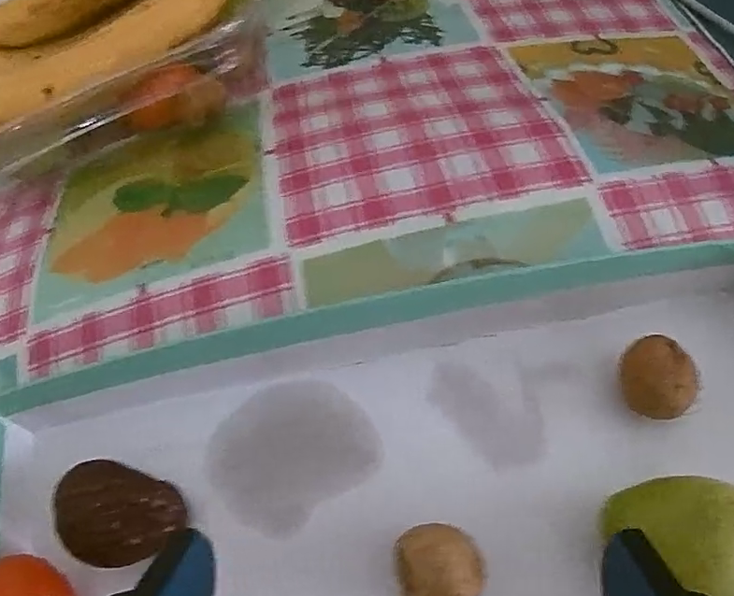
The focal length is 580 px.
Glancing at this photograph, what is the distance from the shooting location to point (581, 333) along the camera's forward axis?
0.18m

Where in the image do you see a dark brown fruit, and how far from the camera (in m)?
(117, 511), 0.150 m

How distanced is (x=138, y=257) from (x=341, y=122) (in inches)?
4.20

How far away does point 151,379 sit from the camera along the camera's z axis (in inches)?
7.23

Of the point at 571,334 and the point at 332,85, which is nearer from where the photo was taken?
the point at 571,334

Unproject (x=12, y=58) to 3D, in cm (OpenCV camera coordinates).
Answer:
(-18.4, -13.2, 24.0)

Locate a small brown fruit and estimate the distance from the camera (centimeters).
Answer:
(438,567), 13.5 centimeters

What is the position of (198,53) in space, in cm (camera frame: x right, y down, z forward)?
(-7.4, -10.9, 22.9)

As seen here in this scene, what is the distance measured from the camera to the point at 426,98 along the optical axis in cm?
25.8

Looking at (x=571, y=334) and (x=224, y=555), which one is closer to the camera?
(x=224, y=555)

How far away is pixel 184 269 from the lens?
0.718 ft

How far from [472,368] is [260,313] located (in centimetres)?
7.7

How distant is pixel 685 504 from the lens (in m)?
0.12

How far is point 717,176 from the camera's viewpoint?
20.7 centimetres

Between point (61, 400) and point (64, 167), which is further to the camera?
point (64, 167)

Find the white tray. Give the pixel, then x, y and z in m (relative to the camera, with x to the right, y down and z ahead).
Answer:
(388, 311), at (0.007, 0.004, 0.175)

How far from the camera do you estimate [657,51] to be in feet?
0.89

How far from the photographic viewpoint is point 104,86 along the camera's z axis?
0.748 ft

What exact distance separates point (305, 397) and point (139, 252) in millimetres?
102
